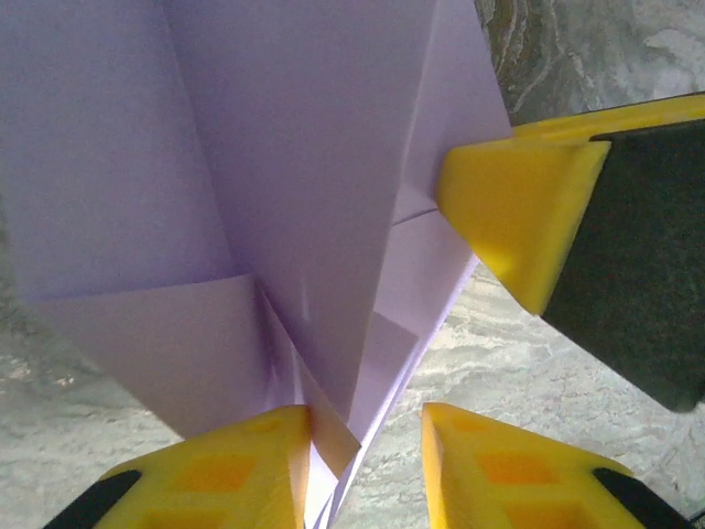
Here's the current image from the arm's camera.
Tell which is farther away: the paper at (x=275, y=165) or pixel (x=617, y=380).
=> pixel (x=617, y=380)
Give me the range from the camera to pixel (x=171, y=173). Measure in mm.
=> 89 mm
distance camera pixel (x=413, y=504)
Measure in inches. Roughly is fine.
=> 6 in
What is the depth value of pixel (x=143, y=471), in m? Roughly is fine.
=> 0.06 m
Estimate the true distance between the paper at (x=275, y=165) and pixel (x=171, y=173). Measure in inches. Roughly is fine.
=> 1 in
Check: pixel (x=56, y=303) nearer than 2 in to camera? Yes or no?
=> no
